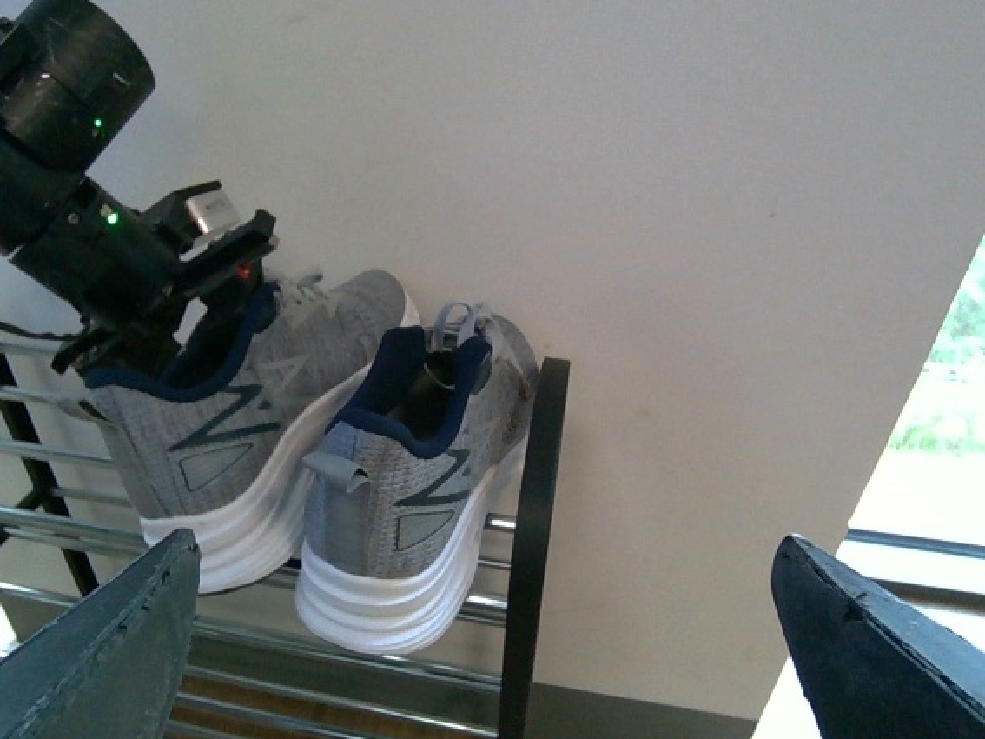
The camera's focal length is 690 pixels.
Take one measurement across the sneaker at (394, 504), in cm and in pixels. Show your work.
Physical size ~ 18.8 cm
Endpoints: (340, 643), (471, 308)
Apparent size = sqrt((471 - 340)**2 + (643 - 308)**2) = 360 px
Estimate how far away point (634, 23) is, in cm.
40.8
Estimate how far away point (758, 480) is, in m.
0.568
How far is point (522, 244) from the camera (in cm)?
49.3
